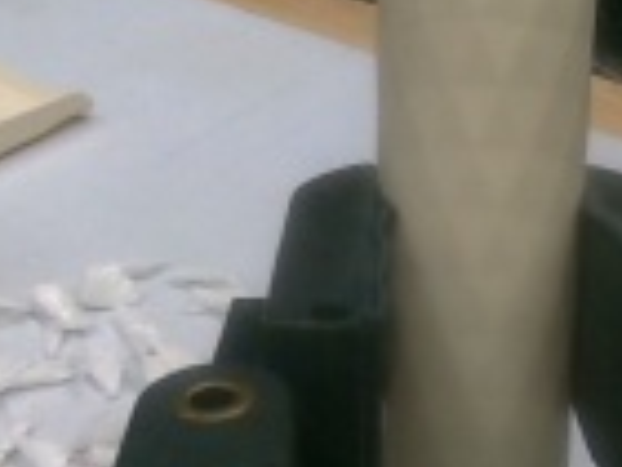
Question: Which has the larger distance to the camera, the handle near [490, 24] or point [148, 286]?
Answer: point [148, 286]

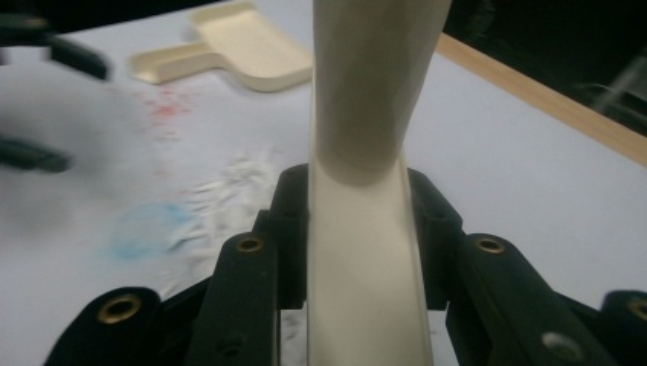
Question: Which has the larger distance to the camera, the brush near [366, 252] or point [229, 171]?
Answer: point [229, 171]

